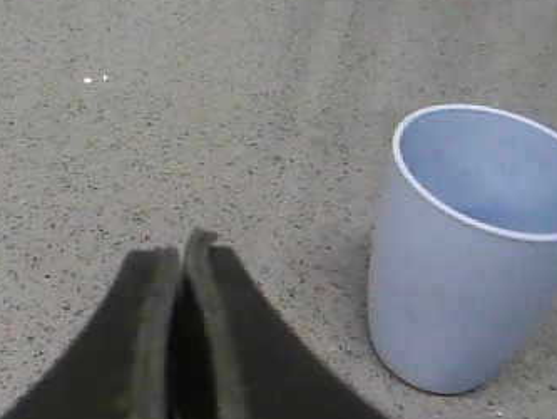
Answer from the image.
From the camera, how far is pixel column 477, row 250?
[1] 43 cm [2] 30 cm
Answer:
2
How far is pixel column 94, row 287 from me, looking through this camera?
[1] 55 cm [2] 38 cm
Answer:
2
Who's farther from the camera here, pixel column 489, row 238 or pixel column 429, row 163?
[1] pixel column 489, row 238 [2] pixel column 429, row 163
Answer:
2
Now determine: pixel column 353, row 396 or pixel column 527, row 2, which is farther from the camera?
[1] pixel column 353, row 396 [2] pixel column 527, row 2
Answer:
2
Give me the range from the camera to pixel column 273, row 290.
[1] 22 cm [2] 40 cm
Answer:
2
